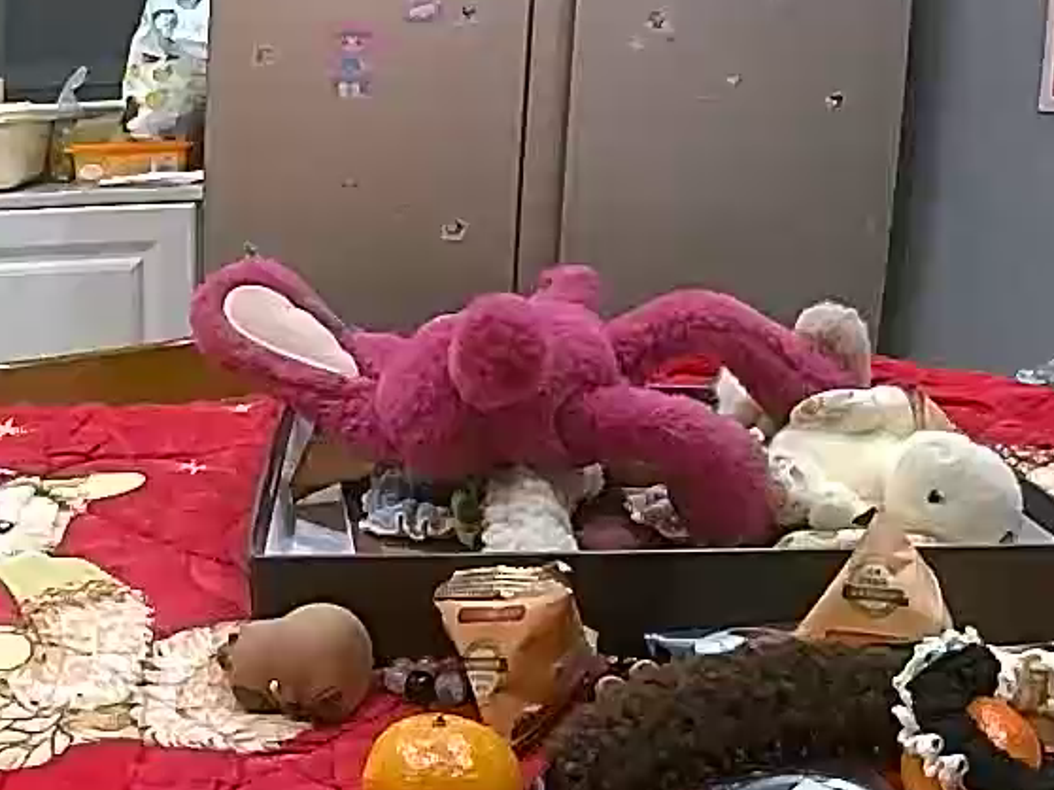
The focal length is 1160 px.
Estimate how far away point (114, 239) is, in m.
1.659
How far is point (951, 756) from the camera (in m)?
0.279
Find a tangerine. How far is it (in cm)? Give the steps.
Location: (441, 783)
Edges: (361, 785), (524, 785)
Apparent size = 524 − 361 = 163 px
True size ≈ 4.0 cm
Depth = focal length × true size / apparent size = 1160 × 4.0 / 163 = 28.5 cm
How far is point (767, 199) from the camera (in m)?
1.455
